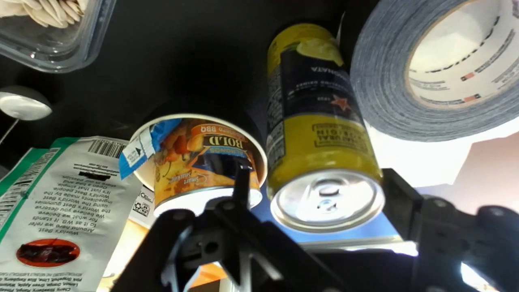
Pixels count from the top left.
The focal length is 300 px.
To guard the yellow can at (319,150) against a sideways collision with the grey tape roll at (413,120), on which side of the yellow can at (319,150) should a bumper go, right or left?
right
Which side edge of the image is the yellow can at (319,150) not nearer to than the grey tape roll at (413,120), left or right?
right
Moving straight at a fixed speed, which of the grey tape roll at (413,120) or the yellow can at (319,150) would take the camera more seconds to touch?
the grey tape roll
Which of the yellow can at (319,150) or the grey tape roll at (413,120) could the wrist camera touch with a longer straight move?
the grey tape roll
